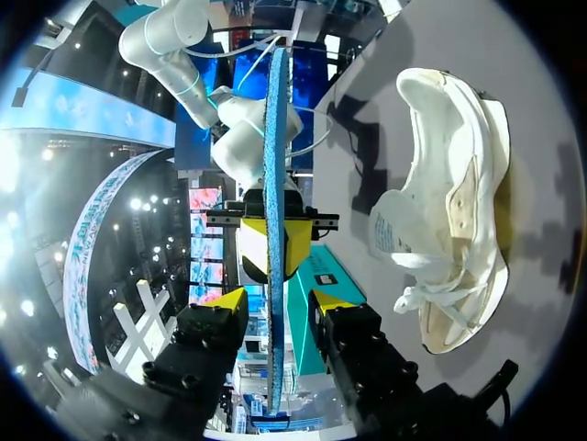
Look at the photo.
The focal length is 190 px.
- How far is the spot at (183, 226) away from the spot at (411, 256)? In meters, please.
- 7.525 metres
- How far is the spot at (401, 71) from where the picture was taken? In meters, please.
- 0.221 metres
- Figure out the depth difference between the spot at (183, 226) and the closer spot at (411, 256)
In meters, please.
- 6.437 metres
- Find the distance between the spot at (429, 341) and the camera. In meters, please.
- 0.133 metres
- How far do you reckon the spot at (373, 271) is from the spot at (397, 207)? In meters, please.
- 0.297 metres
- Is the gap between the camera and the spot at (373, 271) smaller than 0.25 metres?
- no
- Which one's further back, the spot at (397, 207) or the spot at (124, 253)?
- the spot at (124, 253)
